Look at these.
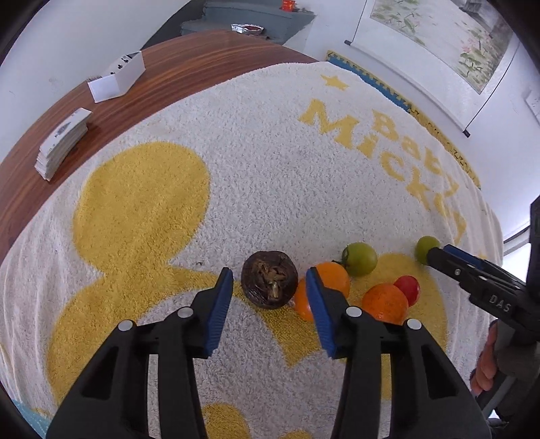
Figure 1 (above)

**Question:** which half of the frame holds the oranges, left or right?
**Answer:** right

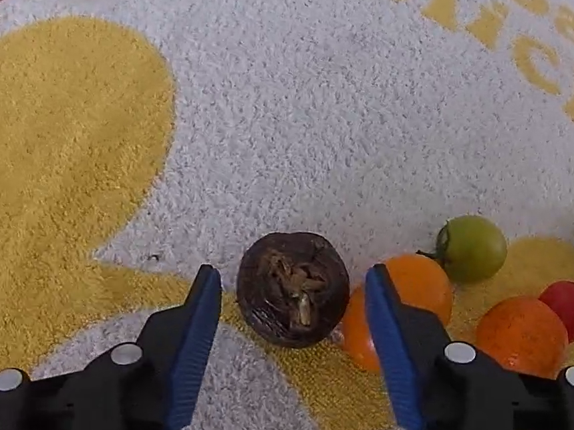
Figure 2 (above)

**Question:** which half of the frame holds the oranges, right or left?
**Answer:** right

